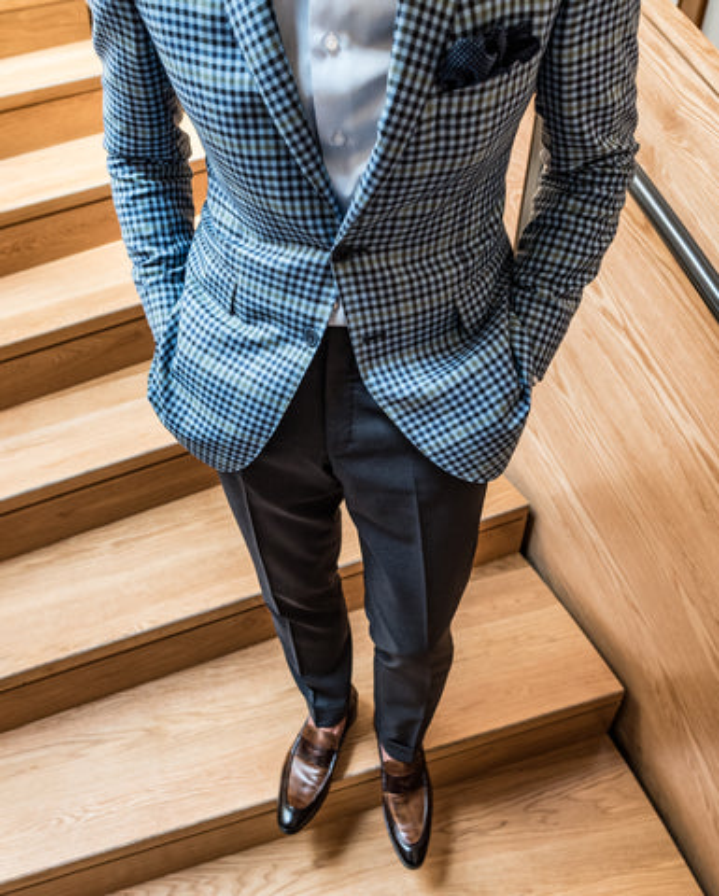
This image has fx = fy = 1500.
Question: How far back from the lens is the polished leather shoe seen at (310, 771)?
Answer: Maybe 224.8 centimeters.

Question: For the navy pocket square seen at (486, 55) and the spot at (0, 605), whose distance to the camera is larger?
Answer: Looks like the spot at (0, 605).

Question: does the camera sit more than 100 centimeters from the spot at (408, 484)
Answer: Yes.

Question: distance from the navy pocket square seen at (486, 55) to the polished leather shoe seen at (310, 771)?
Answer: Around 118.1 centimeters, point to point.

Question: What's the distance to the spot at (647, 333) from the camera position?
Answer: 212.4 centimeters, roughly.

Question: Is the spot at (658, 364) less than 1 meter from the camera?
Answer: No.

